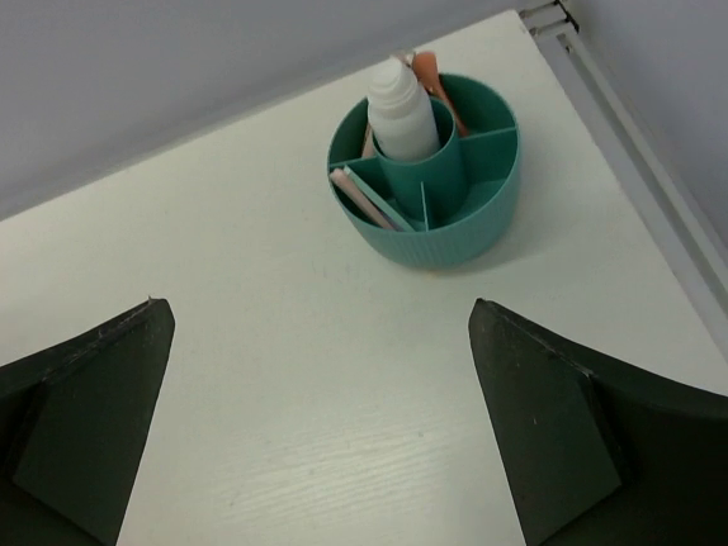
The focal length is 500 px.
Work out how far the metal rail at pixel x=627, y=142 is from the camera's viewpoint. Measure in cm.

44.3 cm

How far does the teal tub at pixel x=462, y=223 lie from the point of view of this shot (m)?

0.346 m

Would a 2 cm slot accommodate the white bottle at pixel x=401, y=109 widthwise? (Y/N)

N

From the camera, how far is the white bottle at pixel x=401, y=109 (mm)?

322 mm

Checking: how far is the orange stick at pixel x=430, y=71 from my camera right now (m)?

0.399 m

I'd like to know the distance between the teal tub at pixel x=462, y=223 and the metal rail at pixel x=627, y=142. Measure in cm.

21.6 cm

